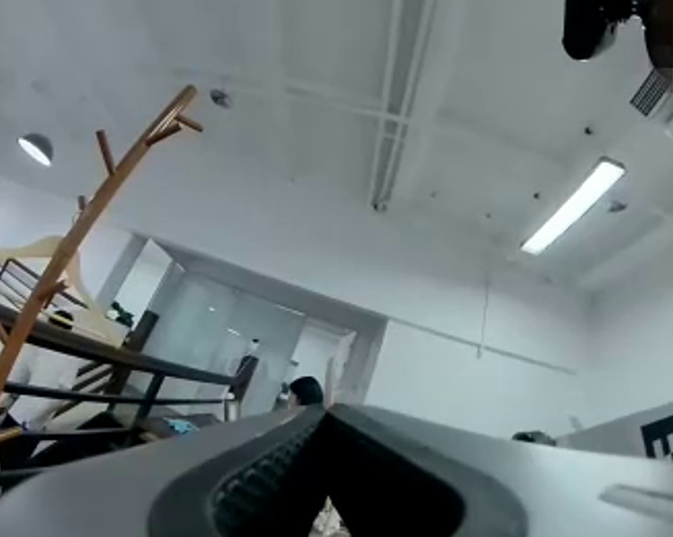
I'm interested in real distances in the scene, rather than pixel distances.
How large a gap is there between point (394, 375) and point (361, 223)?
1.743m

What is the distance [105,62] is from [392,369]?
4865 millimetres

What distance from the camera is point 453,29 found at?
65.67 inches

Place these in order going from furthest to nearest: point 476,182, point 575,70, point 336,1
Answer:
point 476,182 > point 336,1 > point 575,70

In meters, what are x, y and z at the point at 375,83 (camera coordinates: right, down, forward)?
(0.343, -1.589, 2.406)

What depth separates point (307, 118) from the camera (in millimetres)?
3005

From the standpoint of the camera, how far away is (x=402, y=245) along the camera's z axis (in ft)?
11.519

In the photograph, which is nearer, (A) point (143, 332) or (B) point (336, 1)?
(B) point (336, 1)

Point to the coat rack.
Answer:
(68, 274)

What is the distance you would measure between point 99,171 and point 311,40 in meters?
3.840

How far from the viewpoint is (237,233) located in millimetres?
3589

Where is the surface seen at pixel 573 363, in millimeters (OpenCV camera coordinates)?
(2706, 1102, 3015)

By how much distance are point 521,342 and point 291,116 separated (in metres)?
3.503

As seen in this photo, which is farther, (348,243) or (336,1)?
(348,243)

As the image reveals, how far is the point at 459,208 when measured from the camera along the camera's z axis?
3349mm

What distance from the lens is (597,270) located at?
301.7cm

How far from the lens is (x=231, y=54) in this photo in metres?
2.529

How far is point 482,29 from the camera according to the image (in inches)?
65.97
